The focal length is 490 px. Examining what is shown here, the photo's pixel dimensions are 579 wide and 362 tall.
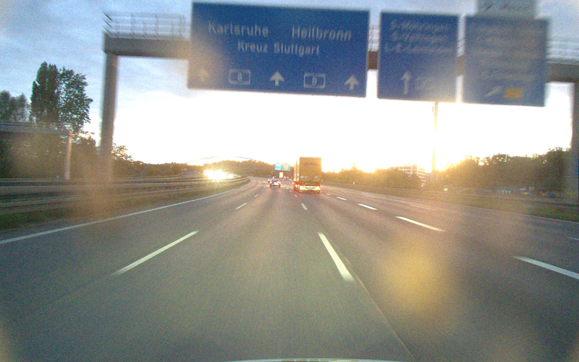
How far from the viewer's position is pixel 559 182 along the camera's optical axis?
24.6 meters

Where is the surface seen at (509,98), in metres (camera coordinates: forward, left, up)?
(24.14, -10.70, 3.75)

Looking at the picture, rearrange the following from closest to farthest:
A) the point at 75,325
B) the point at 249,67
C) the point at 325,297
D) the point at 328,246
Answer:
the point at 75,325 → the point at 325,297 → the point at 328,246 → the point at 249,67

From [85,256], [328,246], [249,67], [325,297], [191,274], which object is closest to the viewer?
[325,297]

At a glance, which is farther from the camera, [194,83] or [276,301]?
[194,83]

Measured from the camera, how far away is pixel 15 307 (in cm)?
579

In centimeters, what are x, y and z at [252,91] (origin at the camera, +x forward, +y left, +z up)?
(2441, 209, 412)

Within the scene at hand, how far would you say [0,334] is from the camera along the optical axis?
190 inches

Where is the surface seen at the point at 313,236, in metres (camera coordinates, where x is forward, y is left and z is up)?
(13.50, -0.52, -1.55)

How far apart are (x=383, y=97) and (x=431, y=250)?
14463 millimetres

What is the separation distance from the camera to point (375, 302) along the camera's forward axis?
20.4 feet

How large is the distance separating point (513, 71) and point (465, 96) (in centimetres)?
267

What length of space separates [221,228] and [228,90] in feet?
35.1

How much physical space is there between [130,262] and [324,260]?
3.62 metres

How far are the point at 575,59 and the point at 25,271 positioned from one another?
2577cm

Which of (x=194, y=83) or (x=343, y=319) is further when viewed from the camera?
(x=194, y=83)

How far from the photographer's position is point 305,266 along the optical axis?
8.74 m

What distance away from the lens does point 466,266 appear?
885 cm

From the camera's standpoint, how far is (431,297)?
6.47 metres

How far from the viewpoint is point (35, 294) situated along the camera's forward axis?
6.44m

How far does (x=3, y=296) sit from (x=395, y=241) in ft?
28.8

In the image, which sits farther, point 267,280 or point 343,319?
point 267,280

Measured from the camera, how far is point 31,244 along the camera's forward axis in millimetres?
11234
